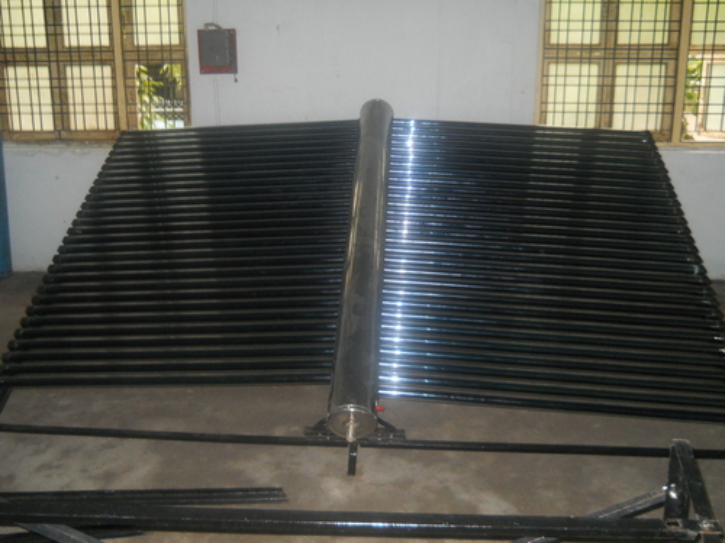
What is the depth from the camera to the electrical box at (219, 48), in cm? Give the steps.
Edge pixels: (217, 27), (217, 73)
Physical size across the view: about 38.6 cm
Size in pixels = 73 - 27 = 46 px
Focal length: about 770 px
Depth = focal length * physical size / size in pixels = 770 * 38.6 / 46 = 646.1 cm
